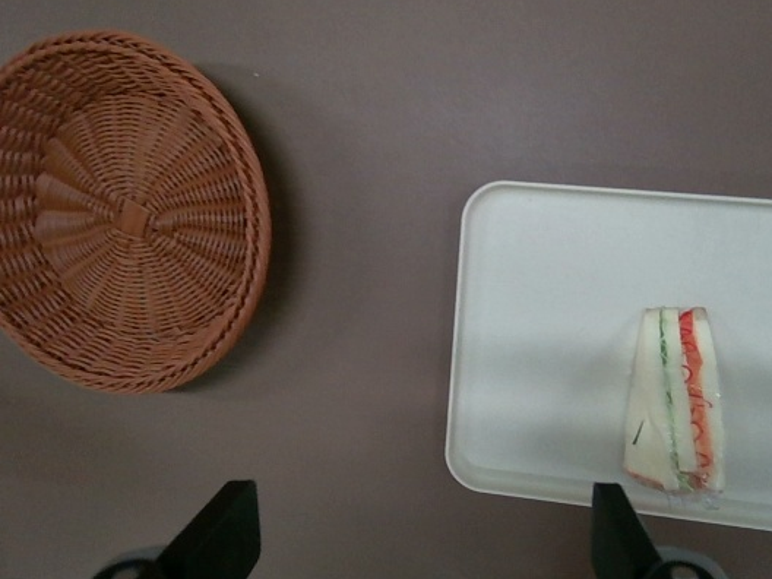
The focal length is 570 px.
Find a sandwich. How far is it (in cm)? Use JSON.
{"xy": [674, 402], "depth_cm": 40.9}
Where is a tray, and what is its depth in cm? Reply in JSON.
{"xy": [556, 315], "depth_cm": 47.0}
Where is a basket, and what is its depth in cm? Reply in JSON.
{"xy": [126, 212], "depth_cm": 49.7}
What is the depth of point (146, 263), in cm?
50.3
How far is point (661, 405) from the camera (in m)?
0.412
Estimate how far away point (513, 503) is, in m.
0.502
